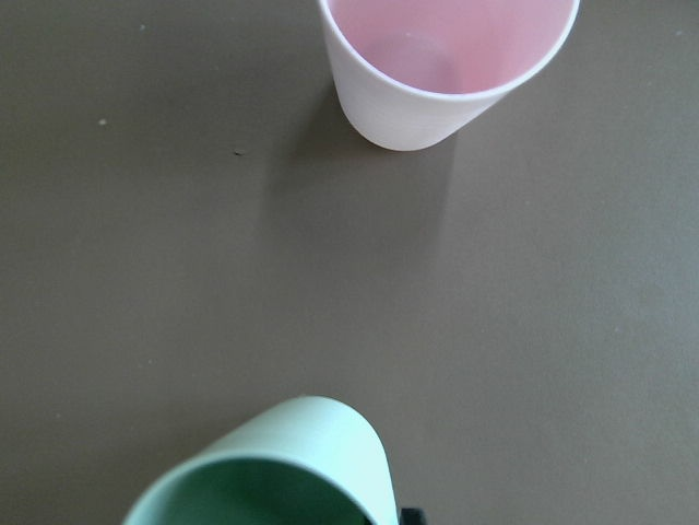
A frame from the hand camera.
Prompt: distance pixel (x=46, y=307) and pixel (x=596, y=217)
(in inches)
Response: 9.4 in

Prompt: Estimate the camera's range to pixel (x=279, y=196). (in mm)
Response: 217 mm

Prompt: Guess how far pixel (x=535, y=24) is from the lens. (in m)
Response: 0.164 m

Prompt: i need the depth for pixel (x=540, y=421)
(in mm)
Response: 215 mm

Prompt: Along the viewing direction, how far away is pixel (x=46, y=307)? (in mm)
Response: 206 mm

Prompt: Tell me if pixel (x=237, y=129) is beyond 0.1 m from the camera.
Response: yes

